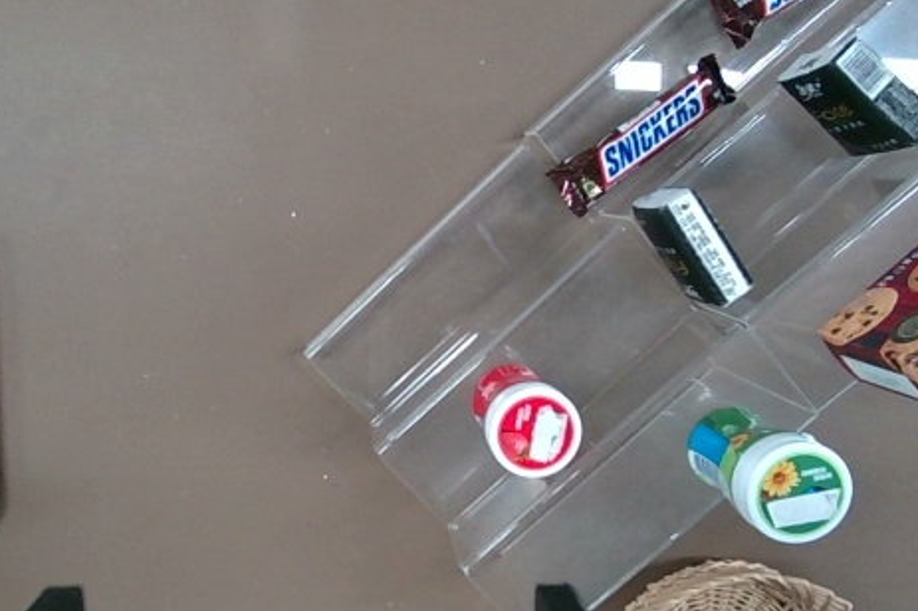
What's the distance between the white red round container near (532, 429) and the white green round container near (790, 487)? Approximately 12.2 cm
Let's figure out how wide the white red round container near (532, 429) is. Approximately 4.7 cm
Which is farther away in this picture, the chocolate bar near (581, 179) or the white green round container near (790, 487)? The chocolate bar
